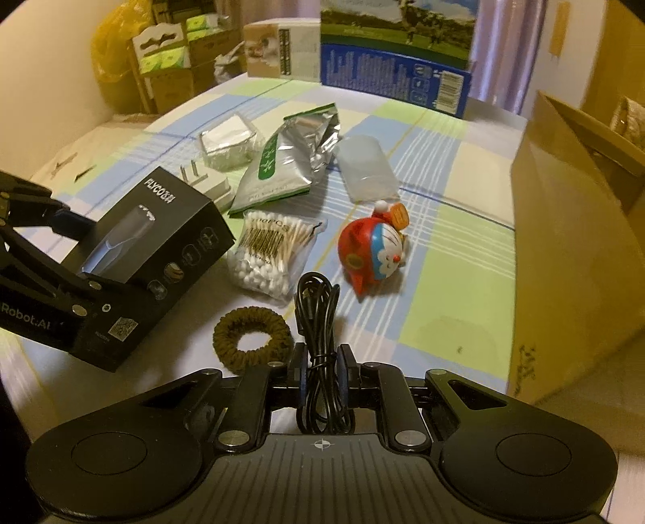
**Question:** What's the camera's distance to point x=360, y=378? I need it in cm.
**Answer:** Point x=360, y=378 lies at roughly 9.8 cm from the camera.

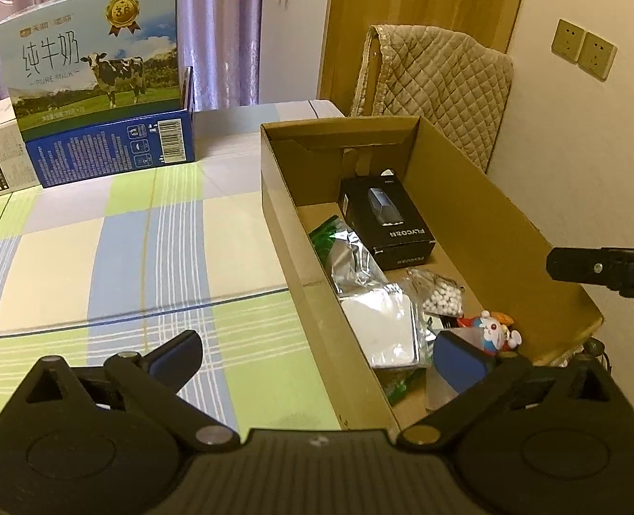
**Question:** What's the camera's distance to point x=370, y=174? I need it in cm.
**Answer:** Point x=370, y=174 lies at roughly 47.1 cm from the camera.

